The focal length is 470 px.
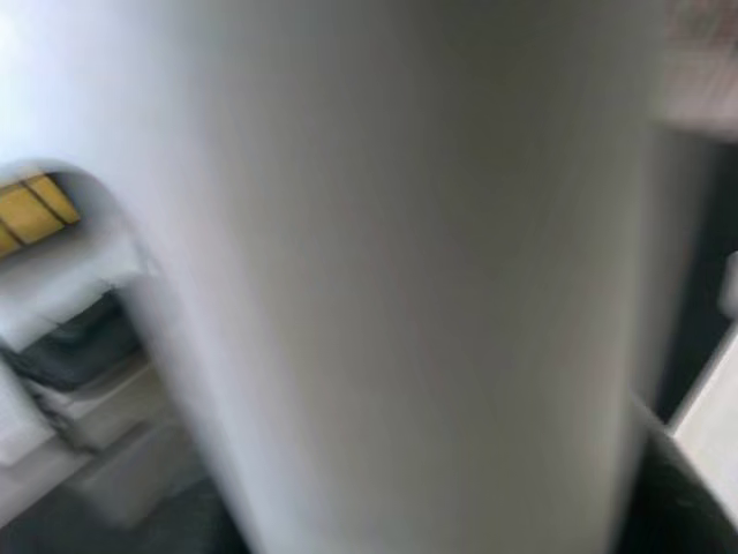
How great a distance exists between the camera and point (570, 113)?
45mm

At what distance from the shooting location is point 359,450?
0.198ft

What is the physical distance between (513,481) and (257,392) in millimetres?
35

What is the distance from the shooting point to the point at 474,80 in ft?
0.139

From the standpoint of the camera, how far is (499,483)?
0.061 m

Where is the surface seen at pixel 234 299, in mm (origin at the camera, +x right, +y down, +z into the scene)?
(-16, 3, 55)

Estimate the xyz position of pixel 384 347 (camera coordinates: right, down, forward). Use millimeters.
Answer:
(2, 8, 53)

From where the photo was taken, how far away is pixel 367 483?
0.063m

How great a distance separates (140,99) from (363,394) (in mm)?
41

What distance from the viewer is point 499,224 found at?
0.156 feet

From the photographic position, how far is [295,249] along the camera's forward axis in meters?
0.050

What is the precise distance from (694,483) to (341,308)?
5.3cm

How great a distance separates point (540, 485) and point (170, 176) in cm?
6.0

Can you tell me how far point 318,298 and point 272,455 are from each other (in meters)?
0.026

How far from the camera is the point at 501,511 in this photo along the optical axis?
63 millimetres

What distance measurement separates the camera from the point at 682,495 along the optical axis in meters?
0.062

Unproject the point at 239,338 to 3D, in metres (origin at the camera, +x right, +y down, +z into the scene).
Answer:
(-0.016, 0.007, 0.057)
